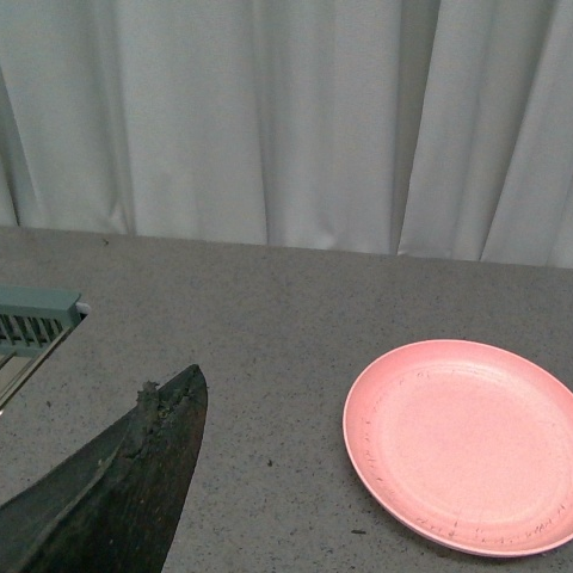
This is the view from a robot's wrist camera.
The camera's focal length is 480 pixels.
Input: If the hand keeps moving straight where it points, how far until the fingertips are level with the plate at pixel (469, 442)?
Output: Estimated 8.8 in.
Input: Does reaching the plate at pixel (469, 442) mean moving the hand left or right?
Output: Pretty sure it's right.
